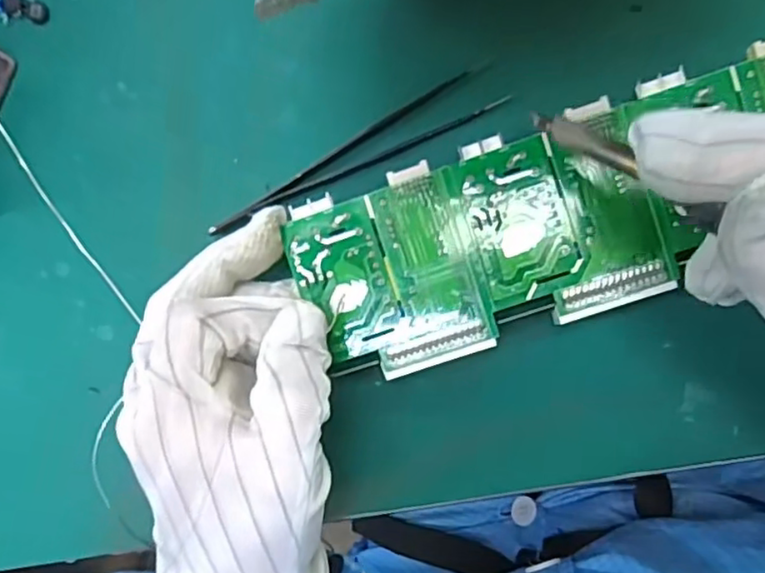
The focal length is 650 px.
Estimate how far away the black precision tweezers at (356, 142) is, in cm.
25.8
